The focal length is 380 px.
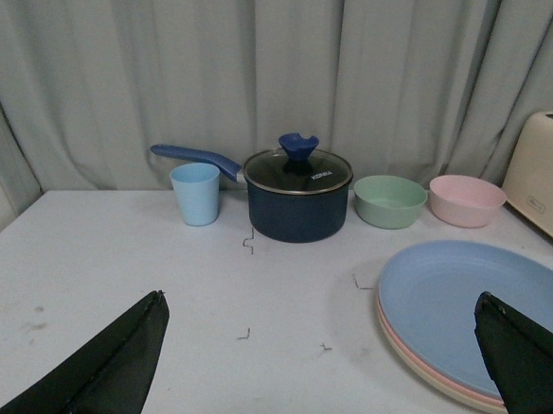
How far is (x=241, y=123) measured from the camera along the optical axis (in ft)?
2.05

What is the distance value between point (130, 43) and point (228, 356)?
459 mm

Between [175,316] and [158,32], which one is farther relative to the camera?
[158,32]

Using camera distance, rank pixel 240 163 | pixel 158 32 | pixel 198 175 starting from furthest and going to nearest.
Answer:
pixel 240 163
pixel 198 175
pixel 158 32

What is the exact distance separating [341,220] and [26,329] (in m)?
0.43

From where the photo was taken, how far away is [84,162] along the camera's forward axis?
2.197ft

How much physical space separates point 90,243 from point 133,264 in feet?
0.31

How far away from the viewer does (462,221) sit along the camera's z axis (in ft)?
1.98

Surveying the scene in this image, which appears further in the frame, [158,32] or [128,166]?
[128,166]

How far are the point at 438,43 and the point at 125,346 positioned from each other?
24.62 inches

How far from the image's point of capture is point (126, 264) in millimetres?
528

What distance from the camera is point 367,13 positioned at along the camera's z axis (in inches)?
20.80

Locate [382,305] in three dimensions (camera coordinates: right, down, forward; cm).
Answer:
(11.3, 10.6, 40.3)

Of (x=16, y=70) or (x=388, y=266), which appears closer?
(x=388, y=266)

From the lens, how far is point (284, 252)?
54.9 centimetres

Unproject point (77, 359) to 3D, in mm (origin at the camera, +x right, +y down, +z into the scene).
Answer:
(-39, 30, 72)

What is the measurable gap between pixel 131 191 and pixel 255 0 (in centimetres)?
39.6

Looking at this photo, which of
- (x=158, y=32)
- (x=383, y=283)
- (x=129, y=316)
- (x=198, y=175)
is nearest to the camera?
(x=129, y=316)

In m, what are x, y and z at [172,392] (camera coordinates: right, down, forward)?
(-0.099, 0.178, 0.355)

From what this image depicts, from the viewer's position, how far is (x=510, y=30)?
1.800 feet

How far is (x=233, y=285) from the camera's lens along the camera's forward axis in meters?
0.49

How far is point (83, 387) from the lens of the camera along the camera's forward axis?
0.07 m

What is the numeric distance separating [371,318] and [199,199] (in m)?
0.30
